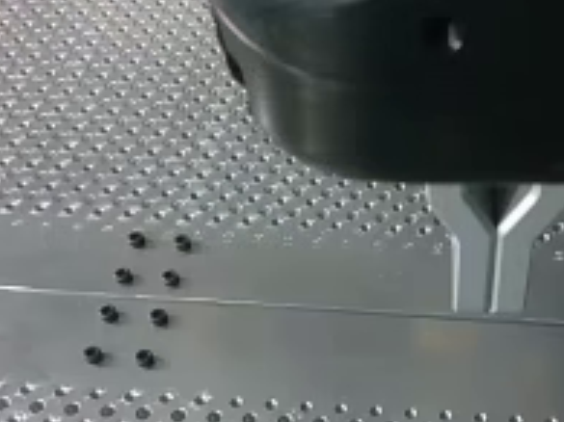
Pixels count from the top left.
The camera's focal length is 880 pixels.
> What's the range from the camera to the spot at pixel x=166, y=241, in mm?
598 mm
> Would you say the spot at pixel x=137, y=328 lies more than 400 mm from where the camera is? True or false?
true
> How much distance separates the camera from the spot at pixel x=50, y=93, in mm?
714 mm
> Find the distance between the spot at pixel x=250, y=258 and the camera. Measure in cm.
58 cm
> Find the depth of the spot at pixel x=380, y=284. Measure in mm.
554 mm
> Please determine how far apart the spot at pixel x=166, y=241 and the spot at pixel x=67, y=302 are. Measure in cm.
7 cm
